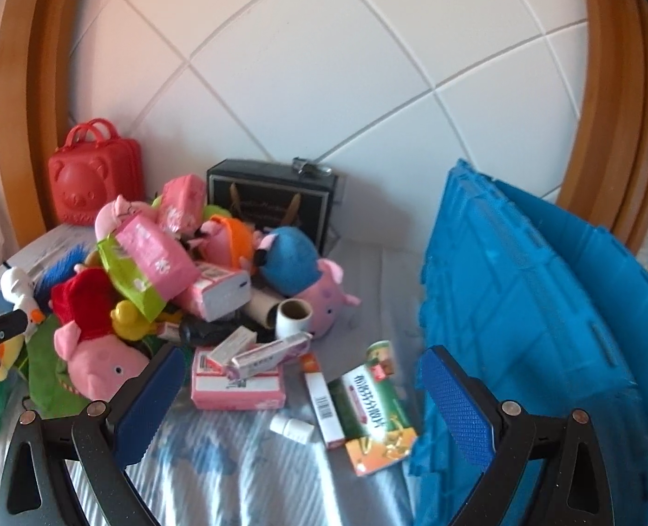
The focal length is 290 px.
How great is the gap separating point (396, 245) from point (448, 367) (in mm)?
668

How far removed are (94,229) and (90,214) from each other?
5.8 centimetres

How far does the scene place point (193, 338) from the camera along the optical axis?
1.018ft

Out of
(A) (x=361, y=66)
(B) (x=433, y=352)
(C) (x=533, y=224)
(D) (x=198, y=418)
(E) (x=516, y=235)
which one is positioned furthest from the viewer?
(A) (x=361, y=66)

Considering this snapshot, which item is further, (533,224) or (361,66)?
(361,66)

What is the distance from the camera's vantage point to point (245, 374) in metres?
0.30

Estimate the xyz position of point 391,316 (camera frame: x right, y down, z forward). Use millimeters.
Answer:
(125, 98, 515)

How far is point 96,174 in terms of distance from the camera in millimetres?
495

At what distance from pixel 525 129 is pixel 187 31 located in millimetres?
858

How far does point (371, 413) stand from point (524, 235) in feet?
0.84

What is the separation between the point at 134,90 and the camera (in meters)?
0.53

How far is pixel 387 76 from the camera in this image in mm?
517

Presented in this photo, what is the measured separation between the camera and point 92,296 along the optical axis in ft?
0.91

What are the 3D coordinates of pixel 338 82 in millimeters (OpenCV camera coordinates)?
(37, -391, 533)

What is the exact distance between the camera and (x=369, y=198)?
0.68 m

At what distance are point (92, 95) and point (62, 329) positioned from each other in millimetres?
731

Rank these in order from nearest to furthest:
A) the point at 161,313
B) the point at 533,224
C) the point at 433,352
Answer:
the point at 433,352 → the point at 161,313 → the point at 533,224

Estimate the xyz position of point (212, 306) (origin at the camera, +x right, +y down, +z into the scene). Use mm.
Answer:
(-140, 55, 339)

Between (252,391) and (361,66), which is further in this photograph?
(361,66)

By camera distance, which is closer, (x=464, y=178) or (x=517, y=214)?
(x=517, y=214)

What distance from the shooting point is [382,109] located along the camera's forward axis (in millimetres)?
559

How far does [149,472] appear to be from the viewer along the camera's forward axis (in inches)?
8.46

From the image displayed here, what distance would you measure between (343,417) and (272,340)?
0.15m
